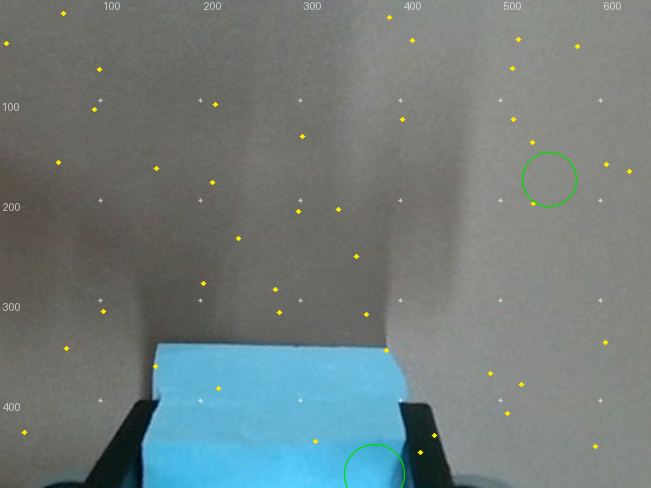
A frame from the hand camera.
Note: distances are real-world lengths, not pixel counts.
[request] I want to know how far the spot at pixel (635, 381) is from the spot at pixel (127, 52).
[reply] 16.5 centimeters
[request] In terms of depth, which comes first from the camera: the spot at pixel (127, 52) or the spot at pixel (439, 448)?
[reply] The spot at pixel (439, 448)
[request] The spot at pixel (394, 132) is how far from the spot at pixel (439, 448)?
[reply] 8.3 centimeters
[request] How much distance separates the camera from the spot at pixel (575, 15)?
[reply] 18.4 centimeters
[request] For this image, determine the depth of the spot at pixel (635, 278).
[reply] 19.7 centimeters
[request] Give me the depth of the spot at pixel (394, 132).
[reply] 18.5 centimeters
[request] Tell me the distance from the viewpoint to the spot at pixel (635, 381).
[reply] 20.1 centimeters
